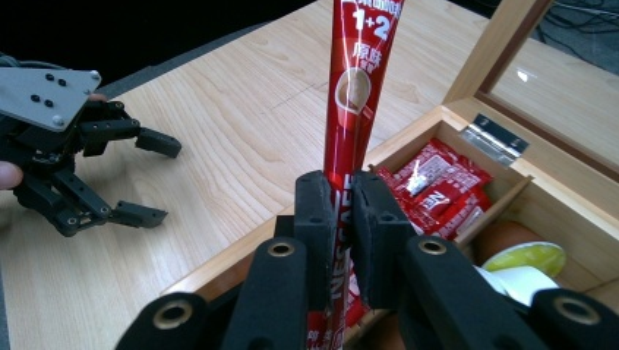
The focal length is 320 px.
am i right that the surface at (501, 257) is further from camera than the surface at (148, 283) -> no
From where this photo was taken, how far away is the surface at (419, 252)? No need to be exact. -> Close to 7 cm.
Identify the one closer to the camera: the surface at (31, 299) or the surface at (335, 204). -> The surface at (335, 204), it seems.
The surface at (501, 257) to the surface at (31, 299), how far? No need to be exact. -> Best guess: 35 cm.
What's the camera's distance to the surface at (189, 239)? No need to be exact. -> It's 28 cm away.
What is the distance between the surface at (189, 239) and the surface at (419, 252), measured point to point? No need to be exact. -> 25 cm
How far away from the viewer does the surface at (204, 245) sit? No need to be exact. -> Close to 27 cm.
